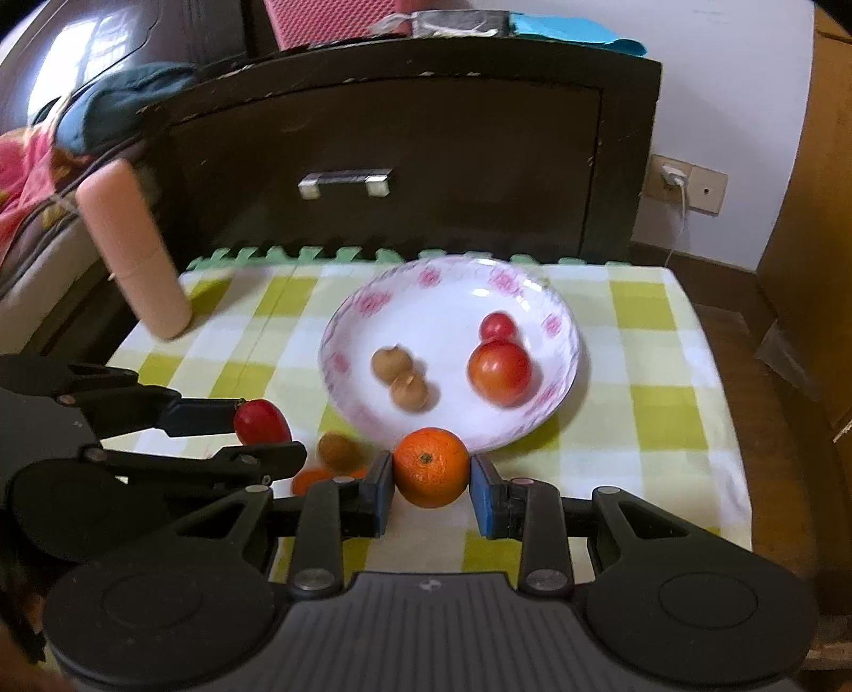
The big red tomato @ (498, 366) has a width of 4.2 cm.
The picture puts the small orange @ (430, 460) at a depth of 13.7 cm.
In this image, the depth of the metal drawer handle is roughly 33.2 cm.
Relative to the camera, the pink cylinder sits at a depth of 23.2 cm.
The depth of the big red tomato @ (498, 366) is 24.5 cm.
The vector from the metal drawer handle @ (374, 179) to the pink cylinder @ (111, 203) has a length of 24.3 cm.
